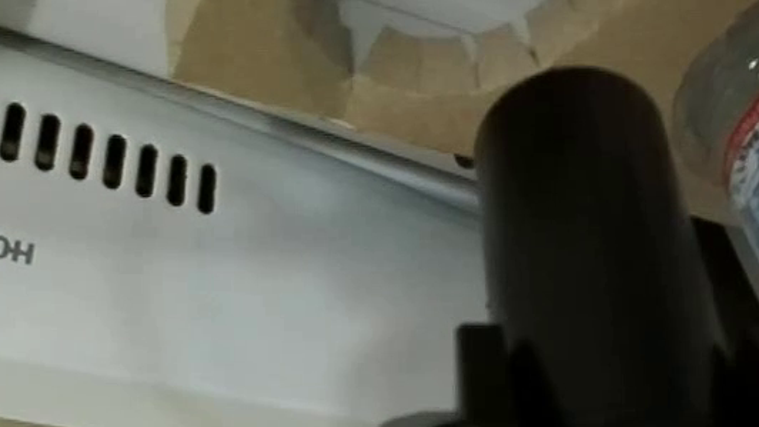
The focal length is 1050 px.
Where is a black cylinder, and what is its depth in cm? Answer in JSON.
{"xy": [597, 284], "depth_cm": 16.2}
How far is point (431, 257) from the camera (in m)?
0.41
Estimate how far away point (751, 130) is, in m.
0.26
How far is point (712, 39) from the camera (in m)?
0.27
